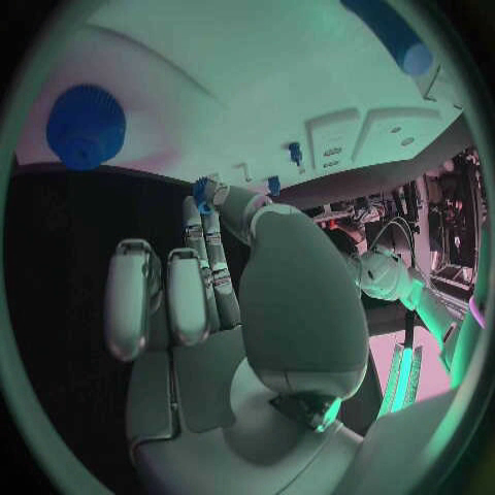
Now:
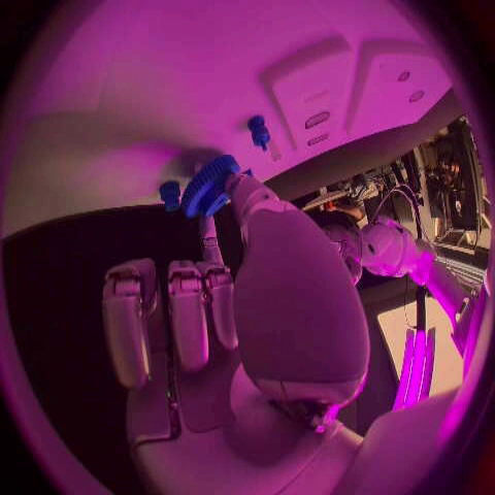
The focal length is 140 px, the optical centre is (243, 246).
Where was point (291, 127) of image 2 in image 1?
[315, 154]
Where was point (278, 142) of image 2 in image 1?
[304, 162]
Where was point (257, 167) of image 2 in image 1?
[282, 176]
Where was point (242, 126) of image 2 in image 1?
[284, 147]
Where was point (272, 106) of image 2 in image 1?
[307, 139]
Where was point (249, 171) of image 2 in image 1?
[276, 177]
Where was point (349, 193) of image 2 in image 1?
[351, 214]
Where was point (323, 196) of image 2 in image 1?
[326, 213]
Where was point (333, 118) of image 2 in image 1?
[344, 152]
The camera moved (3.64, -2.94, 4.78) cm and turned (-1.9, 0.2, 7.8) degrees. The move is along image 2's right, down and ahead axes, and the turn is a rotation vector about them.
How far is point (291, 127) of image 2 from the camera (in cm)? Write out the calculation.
Same point in image 1: (315, 154)
Lens distortion: too large to triangulate
Depth by eye ≈ 9.8 cm
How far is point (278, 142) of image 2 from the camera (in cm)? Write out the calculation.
Same point in image 1: (304, 162)
Lens distortion: too large to triangulate
Depth by eye ≈ 13.0 cm
